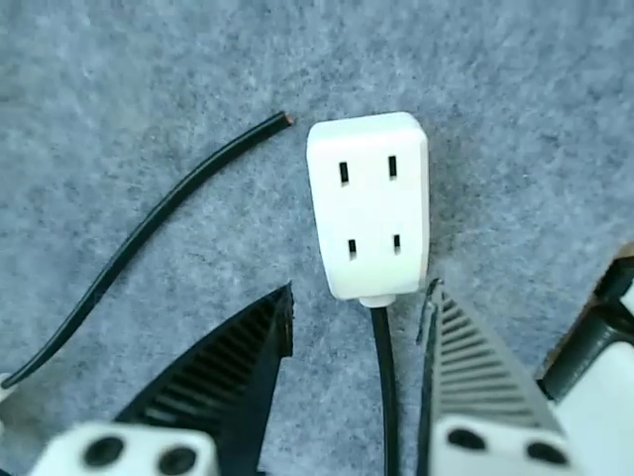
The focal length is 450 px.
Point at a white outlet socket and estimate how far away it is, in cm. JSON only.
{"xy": [369, 203], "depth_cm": 11.2}
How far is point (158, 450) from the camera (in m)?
0.072
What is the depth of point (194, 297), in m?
0.151
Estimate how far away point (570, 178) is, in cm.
12.4
